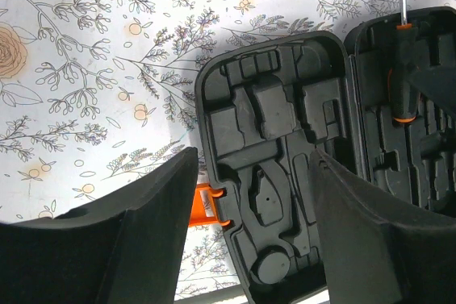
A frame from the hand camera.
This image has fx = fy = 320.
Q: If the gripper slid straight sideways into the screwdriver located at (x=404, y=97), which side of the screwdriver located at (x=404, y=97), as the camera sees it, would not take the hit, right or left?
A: Right.
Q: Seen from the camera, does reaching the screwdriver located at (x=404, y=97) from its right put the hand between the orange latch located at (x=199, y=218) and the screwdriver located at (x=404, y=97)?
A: No.
